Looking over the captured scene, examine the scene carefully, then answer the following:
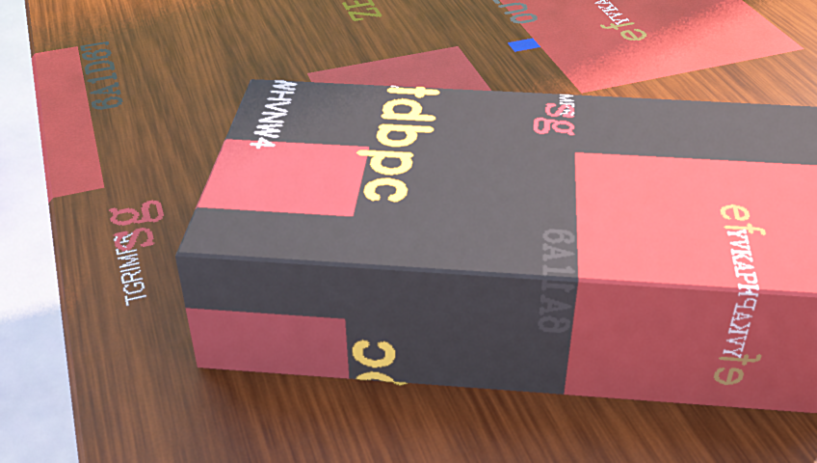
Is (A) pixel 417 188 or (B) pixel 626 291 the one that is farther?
(A) pixel 417 188

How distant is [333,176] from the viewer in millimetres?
290

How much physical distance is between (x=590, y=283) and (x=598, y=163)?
0.050 meters

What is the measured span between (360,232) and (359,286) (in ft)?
0.048

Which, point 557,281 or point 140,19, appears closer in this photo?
point 557,281

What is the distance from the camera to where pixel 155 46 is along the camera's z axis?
17.07 inches

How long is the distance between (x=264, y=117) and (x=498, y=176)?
75mm

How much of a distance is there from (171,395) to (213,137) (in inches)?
4.94

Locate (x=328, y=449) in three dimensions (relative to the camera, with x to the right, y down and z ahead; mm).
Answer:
(-21, 57, 270)

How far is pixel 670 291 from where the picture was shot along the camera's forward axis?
0.838 feet

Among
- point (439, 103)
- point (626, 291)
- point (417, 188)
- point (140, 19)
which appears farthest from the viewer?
point (140, 19)

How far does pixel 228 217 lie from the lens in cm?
27.6

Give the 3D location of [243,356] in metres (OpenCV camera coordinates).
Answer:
(-0.046, 0.034, 0.287)

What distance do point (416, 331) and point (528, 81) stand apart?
6.57 inches

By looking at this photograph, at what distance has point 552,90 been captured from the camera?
0.405 m

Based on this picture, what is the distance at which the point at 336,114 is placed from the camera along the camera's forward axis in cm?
31.5

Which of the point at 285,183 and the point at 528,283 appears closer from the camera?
the point at 528,283

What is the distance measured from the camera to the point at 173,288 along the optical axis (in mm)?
318

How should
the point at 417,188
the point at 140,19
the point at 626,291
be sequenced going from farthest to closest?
the point at 140,19 → the point at 417,188 → the point at 626,291

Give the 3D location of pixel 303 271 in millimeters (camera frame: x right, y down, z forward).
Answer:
(-27, 10, 264)

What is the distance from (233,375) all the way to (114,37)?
0.208 meters

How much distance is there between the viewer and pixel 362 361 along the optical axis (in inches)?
11.14

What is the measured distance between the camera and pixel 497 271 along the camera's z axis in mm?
259
